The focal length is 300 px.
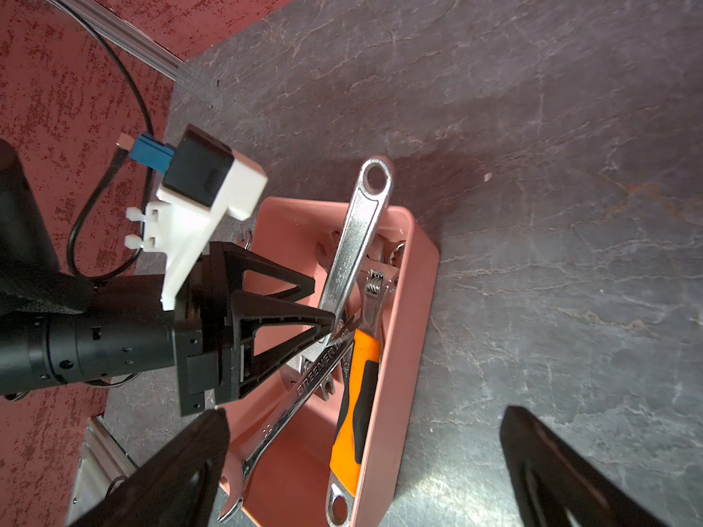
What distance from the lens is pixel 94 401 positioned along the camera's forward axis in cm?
63.6

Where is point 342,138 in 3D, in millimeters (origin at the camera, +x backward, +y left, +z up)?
(-350, 10, 138)

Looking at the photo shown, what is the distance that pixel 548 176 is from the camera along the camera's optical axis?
0.732 feet

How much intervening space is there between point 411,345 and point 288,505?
0.504 feet

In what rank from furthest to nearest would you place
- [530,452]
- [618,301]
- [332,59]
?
[332,59] > [618,301] > [530,452]

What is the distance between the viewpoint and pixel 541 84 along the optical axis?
0.773 feet

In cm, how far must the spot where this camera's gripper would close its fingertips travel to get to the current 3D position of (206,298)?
13.0

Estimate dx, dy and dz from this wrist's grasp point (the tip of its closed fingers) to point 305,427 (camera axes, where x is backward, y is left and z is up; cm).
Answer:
(-22.2, 5.2, -11.3)

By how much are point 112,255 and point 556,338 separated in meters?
0.775

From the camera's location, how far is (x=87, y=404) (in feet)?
2.061

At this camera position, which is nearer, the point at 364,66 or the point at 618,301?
the point at 618,301

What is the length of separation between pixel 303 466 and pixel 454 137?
0.322m

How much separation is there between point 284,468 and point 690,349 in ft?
1.021

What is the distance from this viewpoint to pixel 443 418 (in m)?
0.241

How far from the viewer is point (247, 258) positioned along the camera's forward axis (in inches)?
9.32

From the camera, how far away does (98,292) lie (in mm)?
179

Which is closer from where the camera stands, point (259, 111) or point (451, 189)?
point (451, 189)

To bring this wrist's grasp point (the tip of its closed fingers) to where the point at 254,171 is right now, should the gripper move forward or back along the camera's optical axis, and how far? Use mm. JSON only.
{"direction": "forward", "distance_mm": 70}

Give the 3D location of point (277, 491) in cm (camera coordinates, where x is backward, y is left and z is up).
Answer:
(-25.0, 6.1, -17.7)

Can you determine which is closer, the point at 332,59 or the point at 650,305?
the point at 650,305

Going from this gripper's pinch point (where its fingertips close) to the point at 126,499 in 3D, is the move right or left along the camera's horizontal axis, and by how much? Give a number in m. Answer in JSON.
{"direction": "left", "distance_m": 0.050}

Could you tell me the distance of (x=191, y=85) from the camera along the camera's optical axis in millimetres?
605

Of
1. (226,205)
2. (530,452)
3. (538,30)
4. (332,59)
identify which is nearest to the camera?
(530,452)

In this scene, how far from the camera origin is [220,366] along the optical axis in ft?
0.592

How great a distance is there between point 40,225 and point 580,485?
22.2 cm

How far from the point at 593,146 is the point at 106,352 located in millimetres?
341

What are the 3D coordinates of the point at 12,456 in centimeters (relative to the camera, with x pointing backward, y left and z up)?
(-55.3, 60.6, -32.2)
